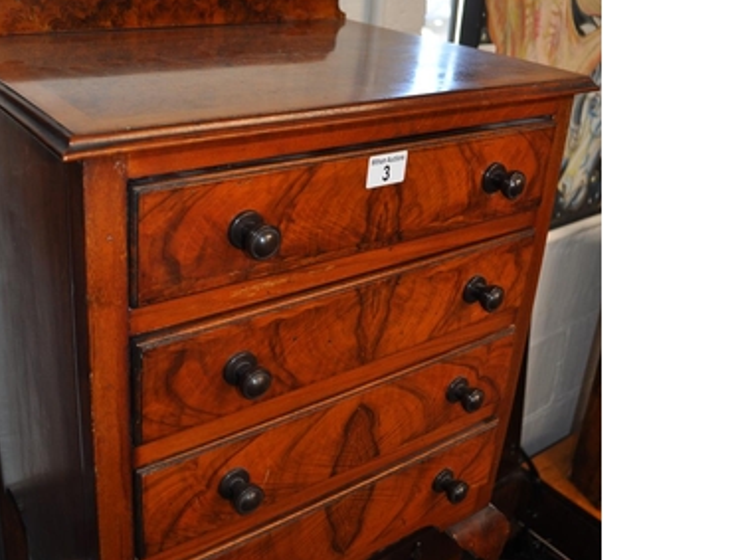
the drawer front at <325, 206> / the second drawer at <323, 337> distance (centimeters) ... 14.8
